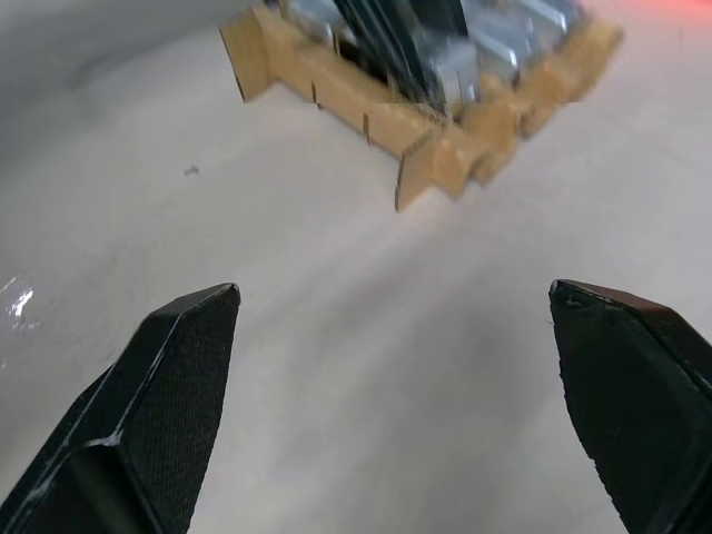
Q1. Say how far the spot at pixel column 689, row 428 is from the spot at pixel column 461, row 88. [cm] Tell me briefly.
A1. About 21.1 cm.

Q2. Depth estimate for the spot at pixel column 461, row 88, please. [cm] Tell me briefly.
A2. The spot at pixel column 461, row 88 sits about 23.3 cm away.

Q3. Next: the spot at pixel column 689, row 428 or the spot at pixel column 468, row 217, which is closer to the camera? Tell me briefly.
A3. the spot at pixel column 689, row 428

Q4. Give the depth of the spot at pixel column 353, row 78 relative to the camera. [cm] Tell me briefly.
A4. Looks like 24.8 cm.

